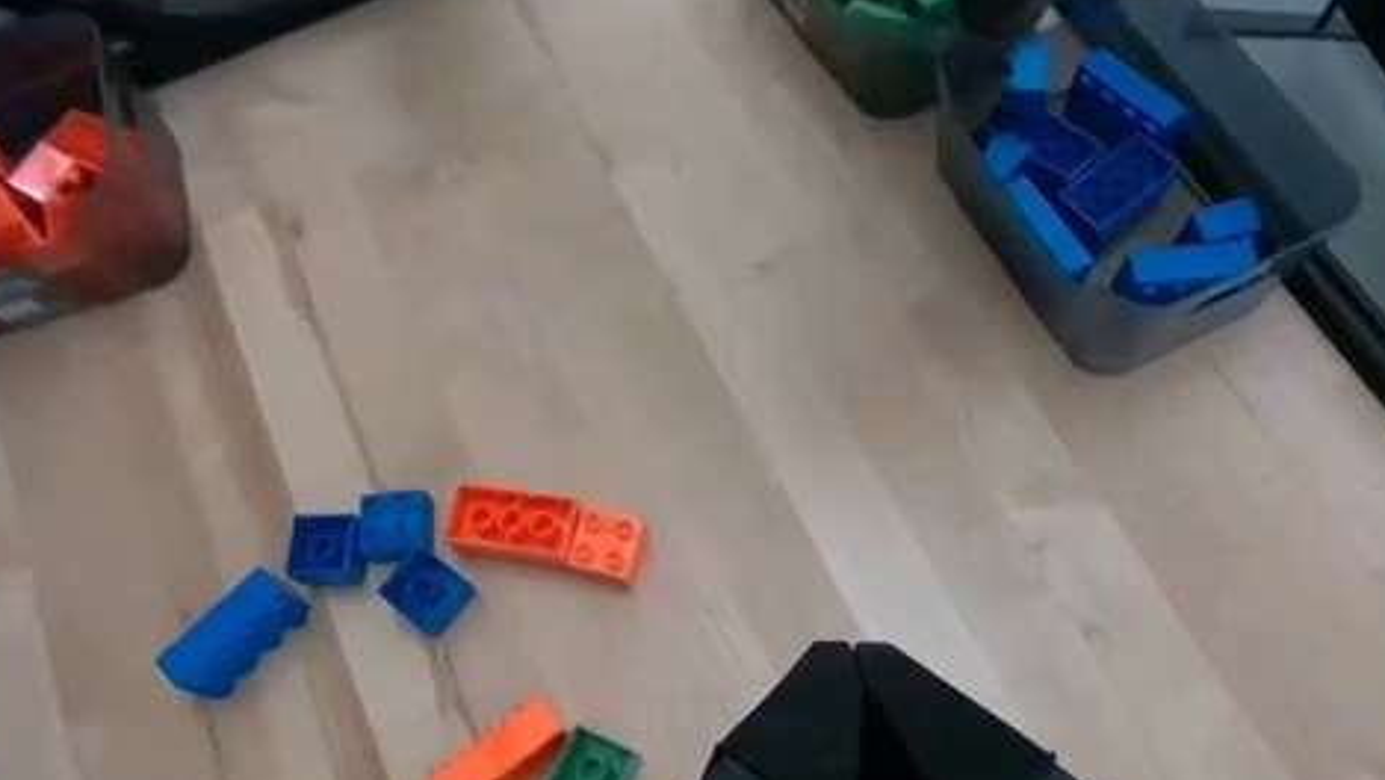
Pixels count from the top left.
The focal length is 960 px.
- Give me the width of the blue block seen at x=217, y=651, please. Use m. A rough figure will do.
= 0.03
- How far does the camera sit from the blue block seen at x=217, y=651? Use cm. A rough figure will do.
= 45
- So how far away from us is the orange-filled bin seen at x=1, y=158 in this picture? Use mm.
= 555
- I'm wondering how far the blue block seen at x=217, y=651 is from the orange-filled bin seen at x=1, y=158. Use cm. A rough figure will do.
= 35
